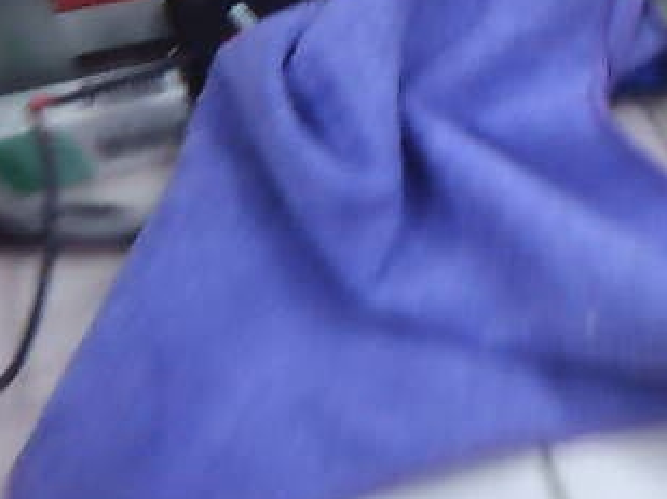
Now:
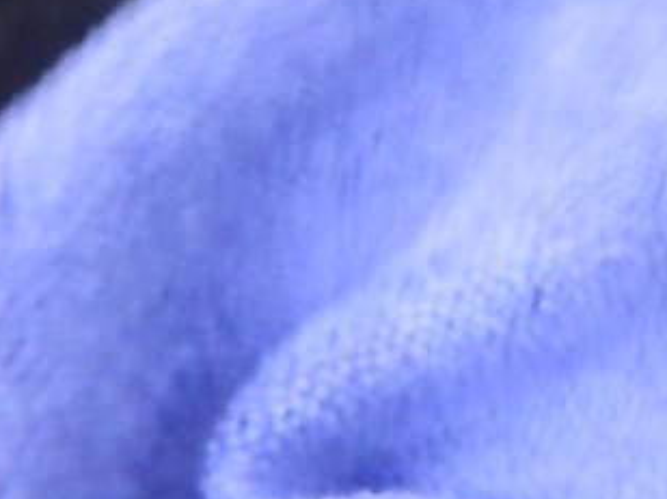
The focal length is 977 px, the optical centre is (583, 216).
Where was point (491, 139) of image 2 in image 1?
out of view
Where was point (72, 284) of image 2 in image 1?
[383, 14]
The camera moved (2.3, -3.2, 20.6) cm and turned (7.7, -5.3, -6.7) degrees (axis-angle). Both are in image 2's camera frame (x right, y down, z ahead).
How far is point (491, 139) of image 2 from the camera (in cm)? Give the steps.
Match in image 1: out of view, so can't triangulate
Depth by eye ≈ 13.1 cm
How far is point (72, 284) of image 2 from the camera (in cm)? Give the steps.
Match in image 1: (383, 14)
Lens distortion: small
Without the rotation = (383, 14) rotated by (-7.7, 5.3, 6.7) degrees = (495, 134)
Parallax in x = 495 − 72 = 423 px
Pixels from centre = 495 − 583 = -88 px
Depth = (focal length × move right − pixels from centre × move ahead) / parallax = (977 × 2.3 − (-88) × 20.6) / 423 = (2247.1 − (-1812.8)) / 423 = 4059.9 / 423 = 9.6 cm
